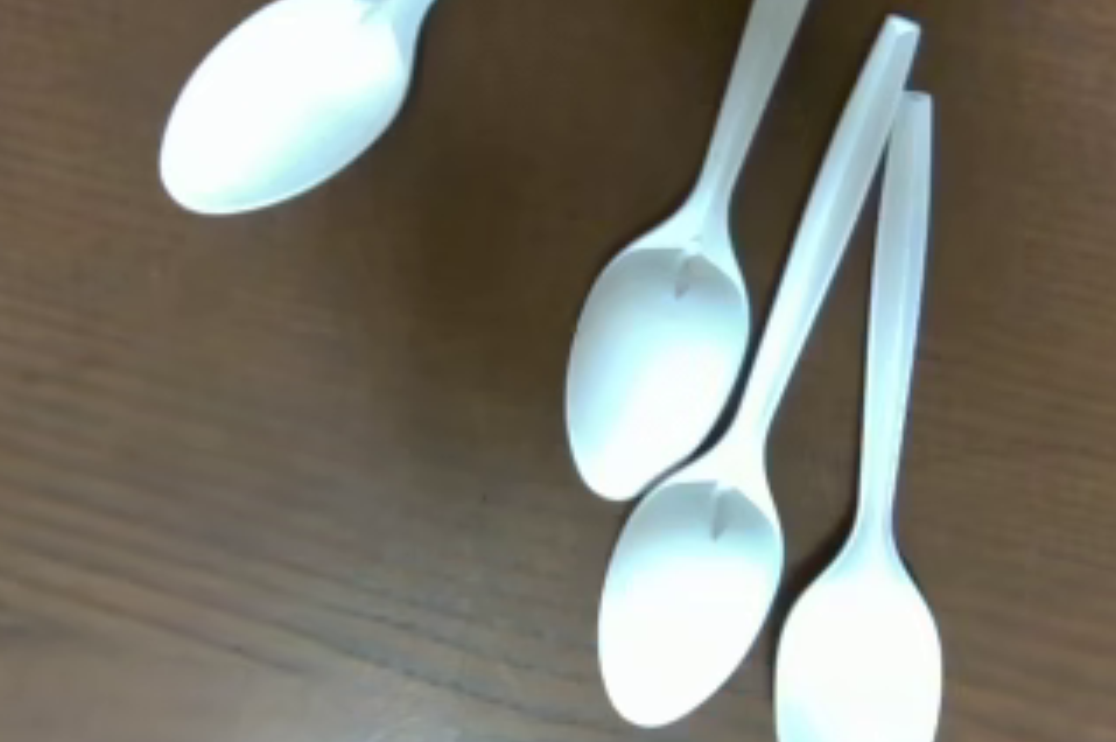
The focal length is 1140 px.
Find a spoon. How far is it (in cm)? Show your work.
Position in the image: (697, 561)
Edges: (634, 722), (912, 27)
Apparent size = √((912 − 634)² + (722 − 27)²) = 749 px
True size ≈ 17.0 cm
Distance = focal length × true size ÷ apparent size = 1140 × 17.0 ÷ 749 = 25.9 cm
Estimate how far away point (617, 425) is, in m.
0.255
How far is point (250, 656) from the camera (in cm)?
25.8
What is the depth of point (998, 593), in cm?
26.4
